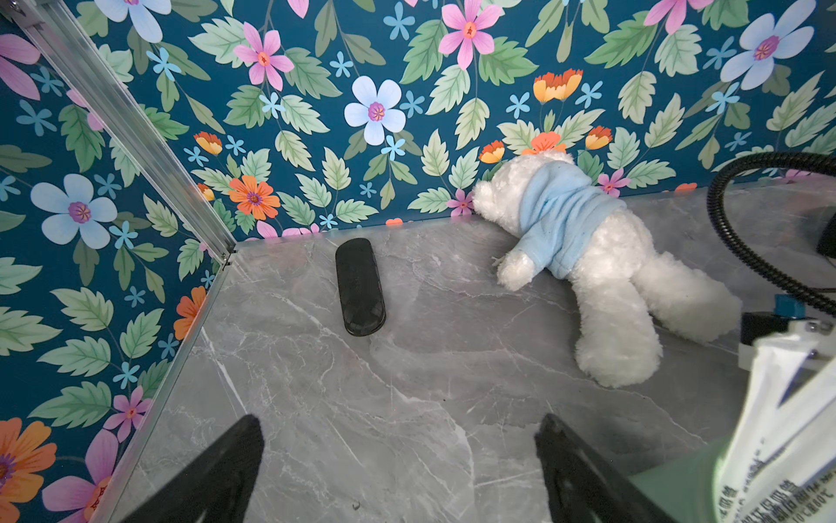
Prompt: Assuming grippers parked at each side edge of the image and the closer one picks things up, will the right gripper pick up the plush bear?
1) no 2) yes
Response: 2

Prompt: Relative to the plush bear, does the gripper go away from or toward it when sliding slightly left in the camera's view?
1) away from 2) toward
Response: 1

